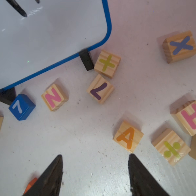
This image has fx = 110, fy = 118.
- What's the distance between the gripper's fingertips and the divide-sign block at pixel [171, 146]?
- My estimate: 10.5 cm.
